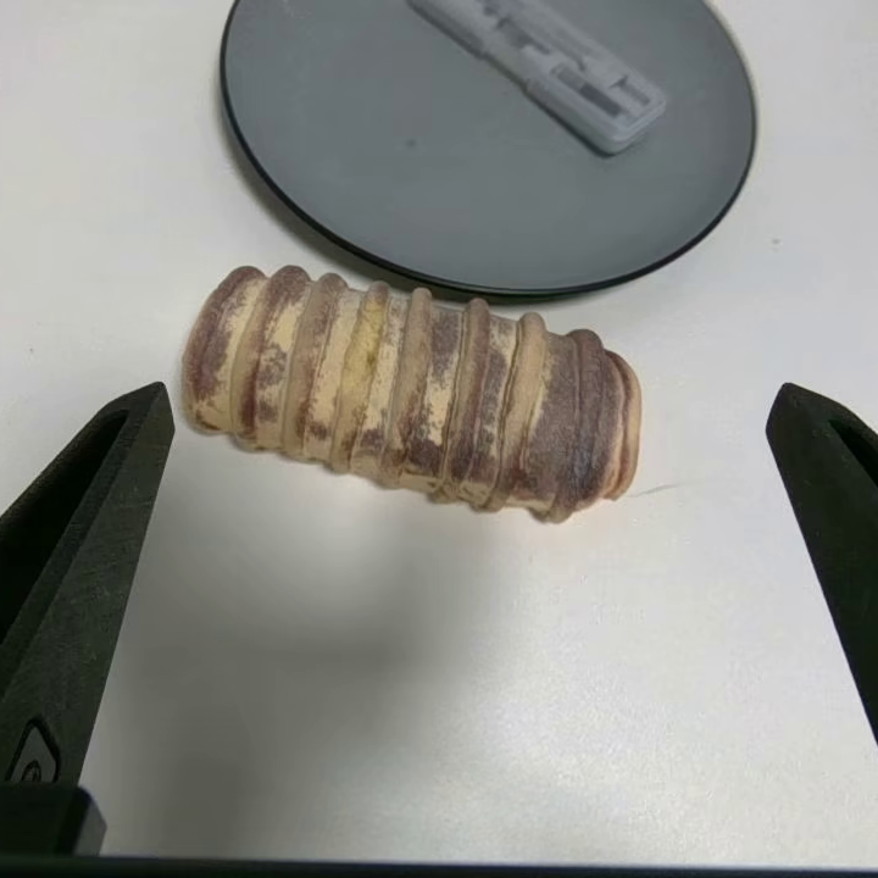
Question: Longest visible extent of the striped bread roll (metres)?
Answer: 0.149 m.

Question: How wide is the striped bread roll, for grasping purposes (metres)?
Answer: 0.065 m.

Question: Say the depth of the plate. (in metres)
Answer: 0.328 m.

